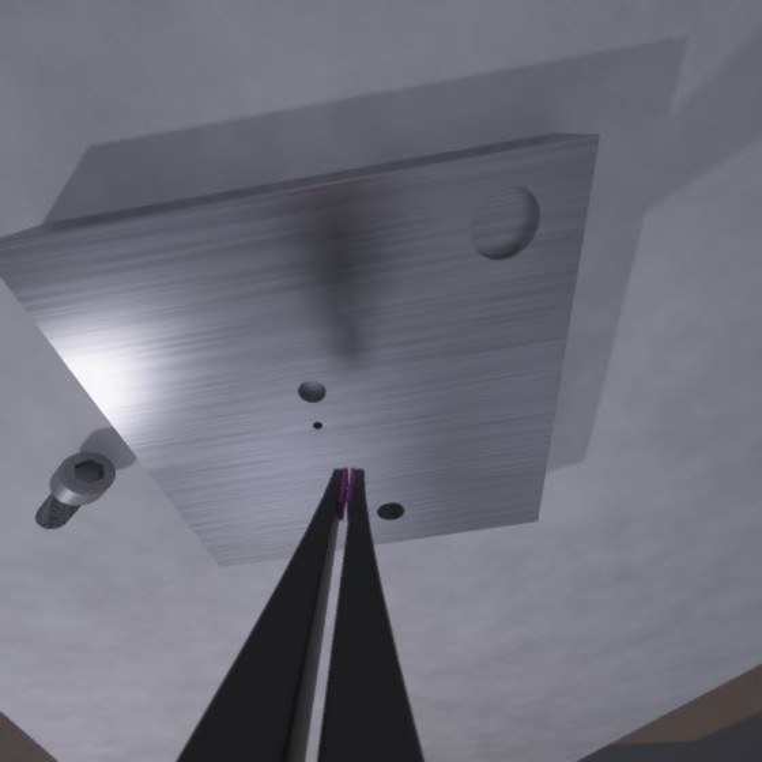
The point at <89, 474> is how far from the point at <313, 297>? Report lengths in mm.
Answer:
approx. 167 mm
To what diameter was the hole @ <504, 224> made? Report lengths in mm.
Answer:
approx. 23 mm
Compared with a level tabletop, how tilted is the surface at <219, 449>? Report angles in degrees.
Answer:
approx. 0°
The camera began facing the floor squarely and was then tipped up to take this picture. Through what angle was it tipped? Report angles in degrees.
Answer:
approx. 35°
